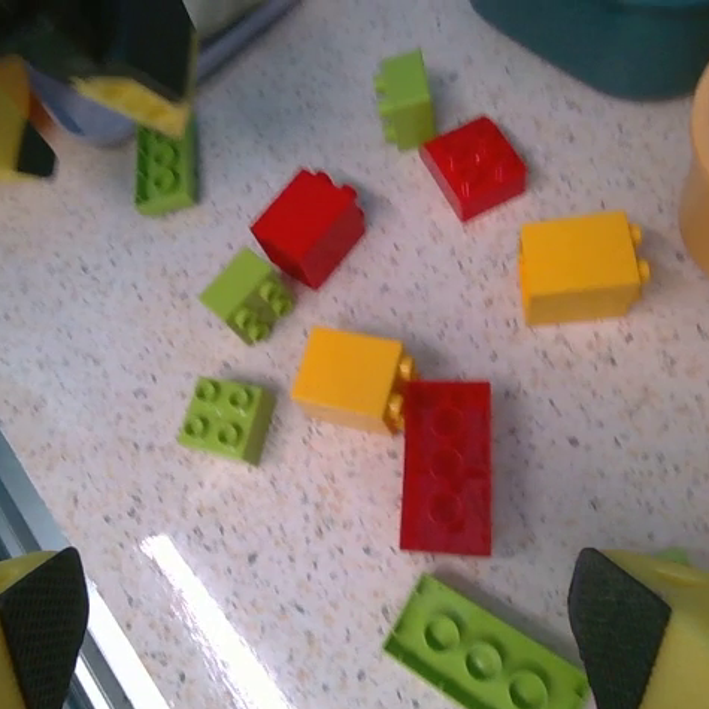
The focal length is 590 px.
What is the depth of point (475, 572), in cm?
21.9
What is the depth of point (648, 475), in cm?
21.4
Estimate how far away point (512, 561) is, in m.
0.217
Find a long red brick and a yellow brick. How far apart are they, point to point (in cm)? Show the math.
Long red brick: at (447, 463), depth ≈ 21.4 cm
Yellow brick: at (351, 378), depth ≈ 22.5 cm
Difference in the image plane ≈ 4.6 cm
Depth difference = 22.5 − 21.4 = 1.1 cm
Distance = √(difference in the image plane² + depth difference²) = √(4.6² + 1.1²) = 4.7 cm
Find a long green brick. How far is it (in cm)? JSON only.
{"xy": [485, 650], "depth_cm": 19.9}
